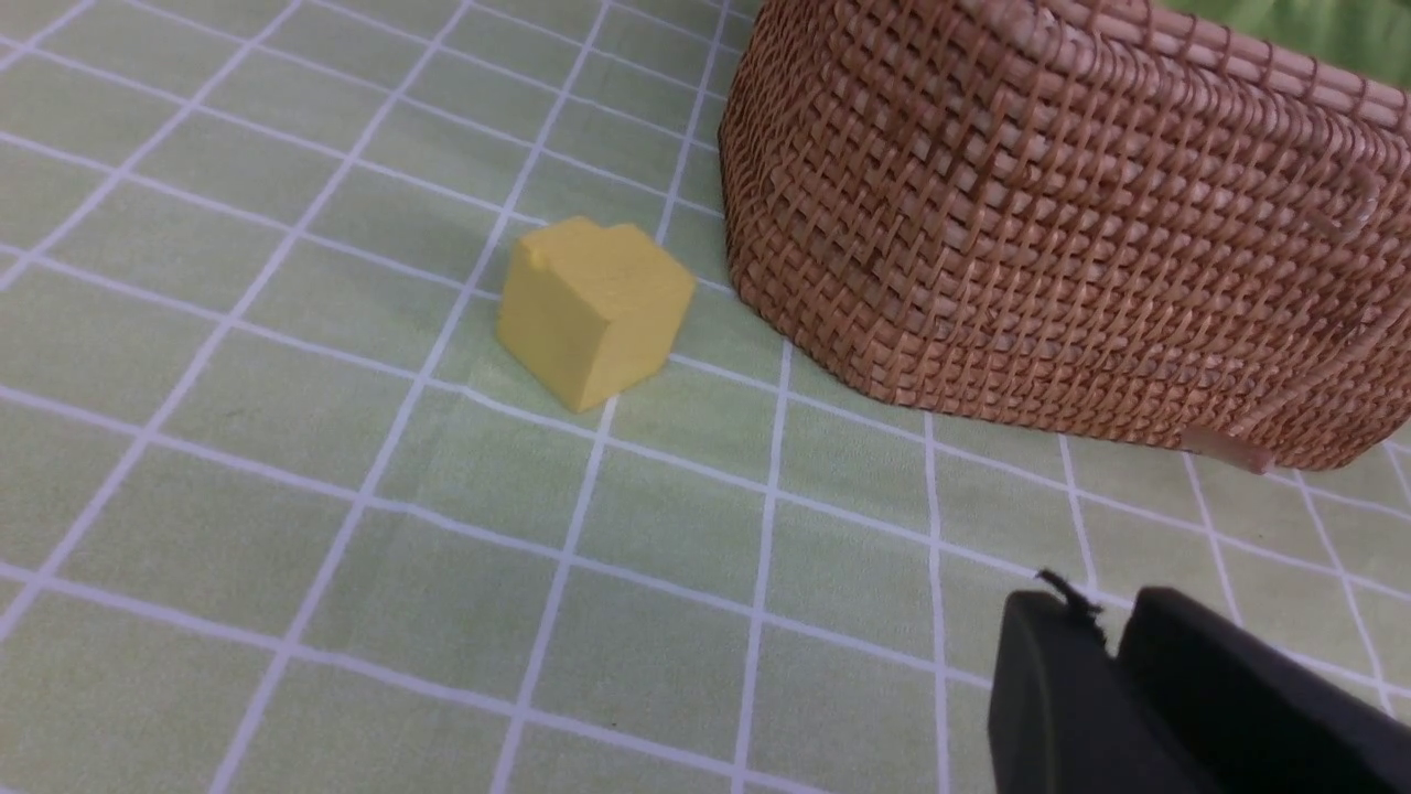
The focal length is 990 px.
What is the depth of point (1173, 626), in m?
0.104
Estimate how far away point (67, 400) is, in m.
0.222
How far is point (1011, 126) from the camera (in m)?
0.243
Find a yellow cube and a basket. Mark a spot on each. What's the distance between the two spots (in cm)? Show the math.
Yellow cube: at (600, 290), depth ≈ 24.7 cm
Basket: at (1065, 191), depth ≈ 25.4 cm
Difference in the image plane ≈ 12.1 cm
Depth difference = 25.4 - 24.7 = 0.7 cm
Straight-line distance = √(difference in the image plane² + depth difference²) = √(12.1² + 0.7²) = 12.1 cm
